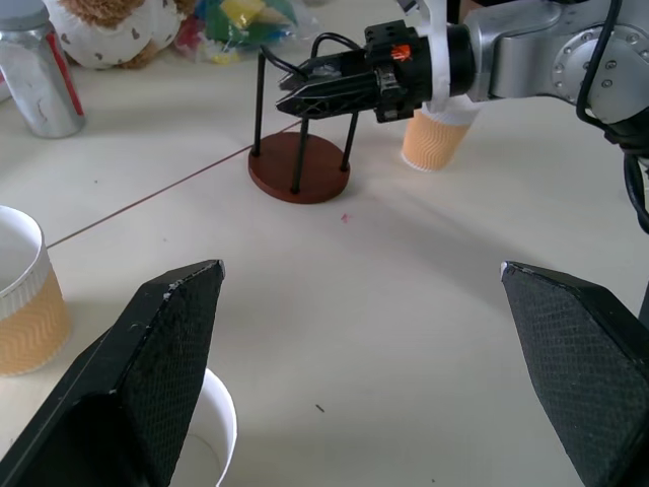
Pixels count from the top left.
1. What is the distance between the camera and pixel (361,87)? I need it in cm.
Around 28.4 cm.
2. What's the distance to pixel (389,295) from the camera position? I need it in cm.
Somewhere near 32.5 cm.
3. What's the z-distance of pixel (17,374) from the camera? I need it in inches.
9.9 in from the camera.
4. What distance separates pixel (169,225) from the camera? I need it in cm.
Depth: 34.2 cm.
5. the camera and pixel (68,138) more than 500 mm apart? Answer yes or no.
No
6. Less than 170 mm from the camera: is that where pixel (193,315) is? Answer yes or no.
Yes
